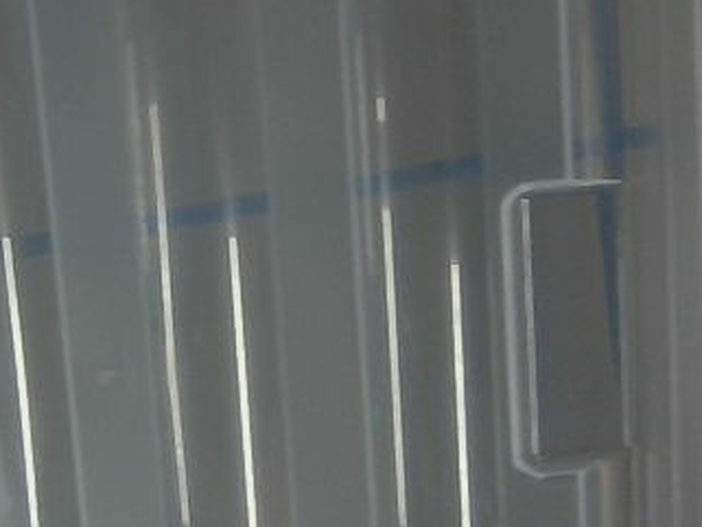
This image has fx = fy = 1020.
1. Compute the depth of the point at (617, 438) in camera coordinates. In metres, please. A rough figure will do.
Approx. 0.51 m
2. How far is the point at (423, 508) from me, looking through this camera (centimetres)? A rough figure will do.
Approx. 50 cm
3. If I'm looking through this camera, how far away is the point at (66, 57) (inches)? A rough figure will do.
Approx. 17 in
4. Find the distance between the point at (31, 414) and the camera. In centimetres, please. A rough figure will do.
Approx. 46 cm
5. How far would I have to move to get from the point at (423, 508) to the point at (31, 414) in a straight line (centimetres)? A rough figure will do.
Approx. 19 cm
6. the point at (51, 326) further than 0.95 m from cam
No
